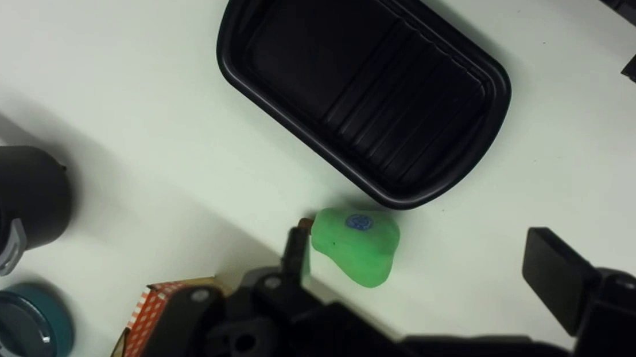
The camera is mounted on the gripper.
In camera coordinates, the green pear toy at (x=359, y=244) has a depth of 36 centimetres.
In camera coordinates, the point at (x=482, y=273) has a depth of 40 centimetres.
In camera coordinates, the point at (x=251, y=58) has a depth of 41 centimetres.
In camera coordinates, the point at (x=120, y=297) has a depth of 49 centimetres.
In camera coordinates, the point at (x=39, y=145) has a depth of 48 centimetres.
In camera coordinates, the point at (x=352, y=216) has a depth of 38 centimetres.
